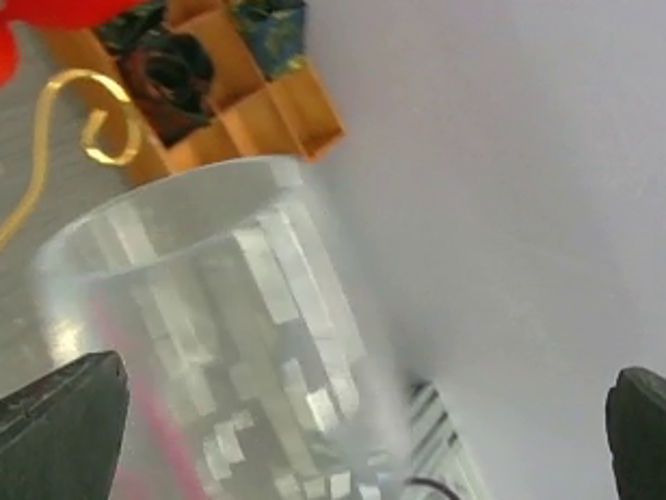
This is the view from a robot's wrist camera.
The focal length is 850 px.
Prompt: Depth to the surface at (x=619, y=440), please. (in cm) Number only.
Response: 13.9

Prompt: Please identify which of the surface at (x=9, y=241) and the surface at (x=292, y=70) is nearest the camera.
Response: surface at (x=9, y=241)

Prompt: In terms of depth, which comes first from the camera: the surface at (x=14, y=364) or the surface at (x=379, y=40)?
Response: surface at (x=14, y=364)

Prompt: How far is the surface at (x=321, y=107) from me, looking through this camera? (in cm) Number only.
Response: 90.7

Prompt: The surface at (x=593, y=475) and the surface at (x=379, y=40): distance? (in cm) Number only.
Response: 53.7

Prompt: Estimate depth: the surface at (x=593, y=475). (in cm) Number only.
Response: 94.3

